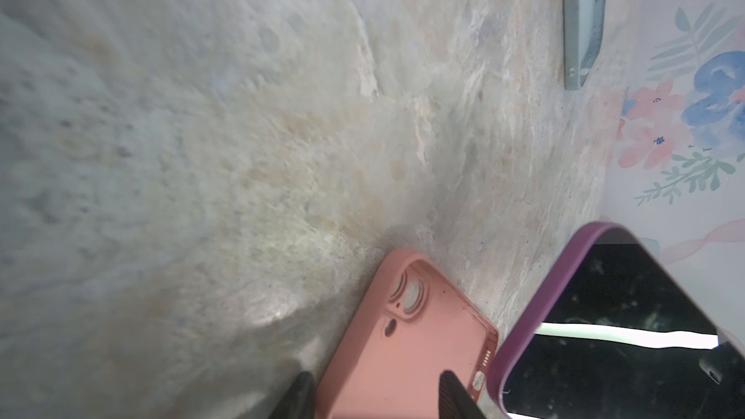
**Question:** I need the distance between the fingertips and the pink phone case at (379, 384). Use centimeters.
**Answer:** 3.4

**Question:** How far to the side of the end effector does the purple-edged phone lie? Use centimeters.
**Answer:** 8.7 right

